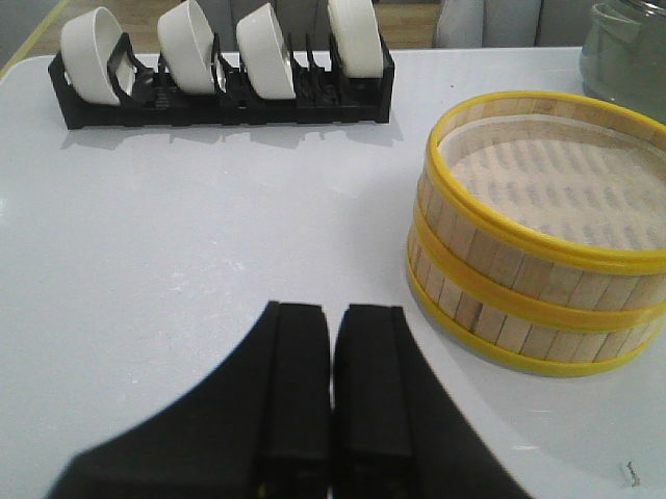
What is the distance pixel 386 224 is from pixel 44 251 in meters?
0.326

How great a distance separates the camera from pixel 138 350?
0.397m

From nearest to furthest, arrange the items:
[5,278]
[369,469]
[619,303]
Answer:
[369,469] < [619,303] < [5,278]

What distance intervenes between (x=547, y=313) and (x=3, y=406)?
0.383 m

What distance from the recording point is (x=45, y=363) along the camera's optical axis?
385mm

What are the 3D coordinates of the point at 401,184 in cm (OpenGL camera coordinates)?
(7.6, 4.7, -57.5)

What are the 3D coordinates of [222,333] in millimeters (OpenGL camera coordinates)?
(-90, -86, -411)

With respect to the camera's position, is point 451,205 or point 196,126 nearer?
point 451,205

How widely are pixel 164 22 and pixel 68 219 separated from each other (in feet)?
0.861

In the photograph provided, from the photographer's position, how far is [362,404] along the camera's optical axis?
0.080 meters

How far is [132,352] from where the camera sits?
0.395 m

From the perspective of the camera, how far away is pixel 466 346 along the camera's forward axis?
1.351 feet

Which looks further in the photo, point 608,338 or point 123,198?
point 123,198

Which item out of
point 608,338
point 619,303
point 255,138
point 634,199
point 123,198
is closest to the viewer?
point 619,303

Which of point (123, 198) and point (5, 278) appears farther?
point (123, 198)

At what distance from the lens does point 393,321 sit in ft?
0.342

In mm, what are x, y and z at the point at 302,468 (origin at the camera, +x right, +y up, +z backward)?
(-4, -33, -70)

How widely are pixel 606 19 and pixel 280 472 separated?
73.3 cm

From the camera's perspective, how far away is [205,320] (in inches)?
16.54

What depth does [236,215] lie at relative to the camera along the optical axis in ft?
1.714

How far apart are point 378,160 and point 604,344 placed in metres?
0.321

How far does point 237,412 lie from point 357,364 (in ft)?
0.078

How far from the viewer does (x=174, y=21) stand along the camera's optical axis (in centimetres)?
60.3
